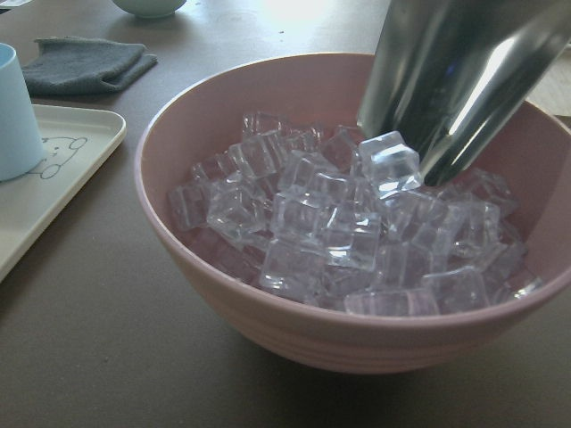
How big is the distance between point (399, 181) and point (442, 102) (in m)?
0.045

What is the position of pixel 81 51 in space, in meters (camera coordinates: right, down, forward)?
(-0.244, -0.198, 0.494)

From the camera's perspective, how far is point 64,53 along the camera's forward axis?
492mm

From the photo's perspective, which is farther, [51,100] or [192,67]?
[192,67]

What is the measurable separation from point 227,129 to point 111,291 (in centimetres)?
11.8

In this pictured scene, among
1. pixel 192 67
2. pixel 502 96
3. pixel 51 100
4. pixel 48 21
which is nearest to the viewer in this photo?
pixel 502 96

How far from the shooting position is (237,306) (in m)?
0.135

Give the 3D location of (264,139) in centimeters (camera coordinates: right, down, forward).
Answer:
(-1.2, -4.2, 22.7)

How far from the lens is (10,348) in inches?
8.59

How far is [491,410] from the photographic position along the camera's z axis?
19.4cm

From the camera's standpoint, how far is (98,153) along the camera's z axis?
34.7 cm

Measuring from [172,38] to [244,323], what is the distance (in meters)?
0.505

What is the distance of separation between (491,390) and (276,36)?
1.628 feet

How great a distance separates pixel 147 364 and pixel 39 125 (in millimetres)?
280

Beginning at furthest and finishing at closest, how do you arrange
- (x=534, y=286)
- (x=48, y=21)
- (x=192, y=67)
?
1. (x=48, y=21)
2. (x=192, y=67)
3. (x=534, y=286)

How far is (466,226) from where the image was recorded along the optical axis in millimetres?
188

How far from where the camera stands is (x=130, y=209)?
29.9 cm

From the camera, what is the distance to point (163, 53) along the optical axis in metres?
0.514

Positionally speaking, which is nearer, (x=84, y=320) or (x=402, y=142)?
(x=402, y=142)

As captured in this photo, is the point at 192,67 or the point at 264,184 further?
the point at 192,67

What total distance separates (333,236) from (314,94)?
0.114m

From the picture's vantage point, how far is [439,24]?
183mm

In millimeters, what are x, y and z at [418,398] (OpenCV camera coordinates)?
(64, 87, 199)
